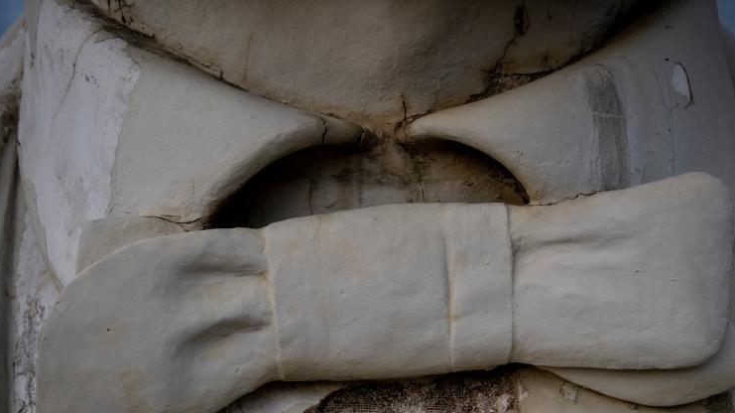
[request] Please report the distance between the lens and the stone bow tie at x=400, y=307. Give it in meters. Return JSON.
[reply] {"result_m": 2.444}
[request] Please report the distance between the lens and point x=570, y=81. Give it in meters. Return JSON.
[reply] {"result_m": 2.630}
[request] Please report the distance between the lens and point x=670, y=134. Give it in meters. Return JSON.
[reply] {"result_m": 2.758}
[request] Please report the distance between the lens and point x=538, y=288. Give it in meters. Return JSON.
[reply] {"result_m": 2.480}
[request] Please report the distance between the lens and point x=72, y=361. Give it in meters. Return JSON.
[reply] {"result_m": 2.409}
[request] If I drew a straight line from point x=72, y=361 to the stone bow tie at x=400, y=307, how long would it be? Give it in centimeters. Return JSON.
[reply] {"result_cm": 68.6}
